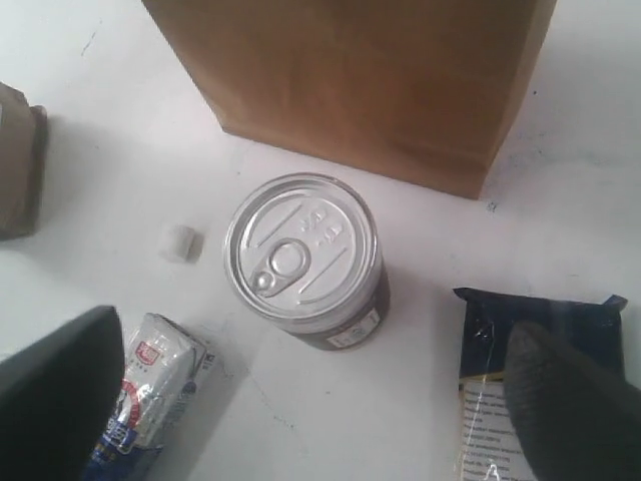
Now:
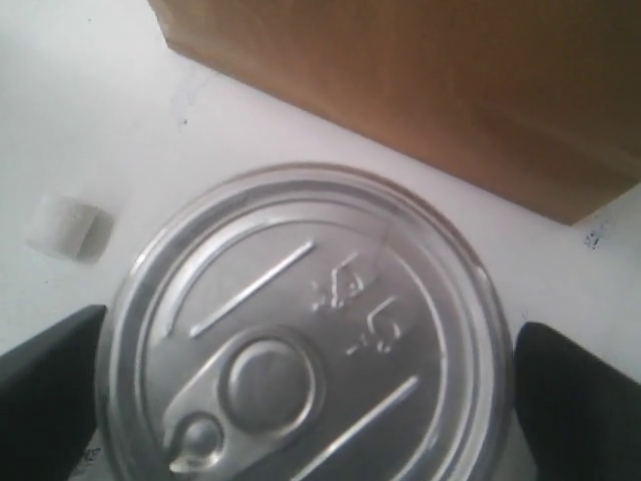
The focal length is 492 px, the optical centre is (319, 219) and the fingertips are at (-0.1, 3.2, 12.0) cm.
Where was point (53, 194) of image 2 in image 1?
[169, 224]
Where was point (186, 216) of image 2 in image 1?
[248, 202]
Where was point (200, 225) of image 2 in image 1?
[254, 204]
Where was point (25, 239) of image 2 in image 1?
[157, 252]
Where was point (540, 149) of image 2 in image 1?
[430, 156]
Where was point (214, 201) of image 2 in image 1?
[258, 194]
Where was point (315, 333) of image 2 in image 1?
[304, 238]
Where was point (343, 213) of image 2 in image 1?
[310, 192]
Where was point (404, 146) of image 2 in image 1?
[369, 167]
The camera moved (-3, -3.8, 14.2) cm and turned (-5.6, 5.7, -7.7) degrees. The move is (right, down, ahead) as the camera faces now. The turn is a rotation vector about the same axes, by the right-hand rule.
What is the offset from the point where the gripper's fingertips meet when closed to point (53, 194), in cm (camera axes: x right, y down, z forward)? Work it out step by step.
In image 1: (169, 224)
Lens distortion: small
Without the rotation = (169, 224) rotated by (5.6, -5.7, 7.7) degrees = (117, 151)
Disparity in x = 117 − 53 = 64 px
Pixels from centre = 117 − 319 = -202 px
Depth = (focal length × move right − pixels from centre × move ahead) / disparity = (492 × (-3) − (-202) × 14.2) / 64 = (-1476 − (-2868.4)) / 64 = 1392.4 / 64 = 21.8 cm
Right of the camera = (x − centre x) × depth / focal length = (53 − 319) × 21.8 / 492 = -11.8 cm
Down from the camera = (y − centre y) × depth / focal length = (194 − 219) × 21.8 / 492 = -1.1 cm
From the fingertips = (right, down, depth) − fingertips = (-11.8, -1.1, 21.8) − (-0.1, 3.2, 12.0) = (-11.7, -4.3, 9.8) cm
Would closing now pinch that exact spot? no
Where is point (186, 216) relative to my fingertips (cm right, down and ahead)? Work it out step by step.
In image 1: (248, 202)
Lens distortion: small
Without the rotation = (248, 202) rotated by (5.6, -5.7, 7.7) degrees = (203, 140)
Disparity in y = 140 − 216 = -76 px
Pixels from centre = 140 − 219 = -79 px
Depth = (focal length × move down − pixels from centre × move ahead) / disparity = (492 × (-3.8) − (-79) × 14.2) / (-76) = (-1869.6 − (-1121.8)) / (-76) = -747.8 / (-76) = 9.8 cm
Right of the camera = (x − centre x) × depth / focal length = (186 − 319) × 9.8 / 492 = -2.6 cm
Down from the camera = (y − centre y) × depth / focal length = (216 − 219) × 9.8 / 492 = -0.1 cm
From the fingertips = (right, down, depth) − fingertips = (-2.6, -0.1, 9.8) − (-0.1, 3.2, 12.0) = (-2.5, -3.3, -2.2) cm
Would closing now pinch that exact spot? no
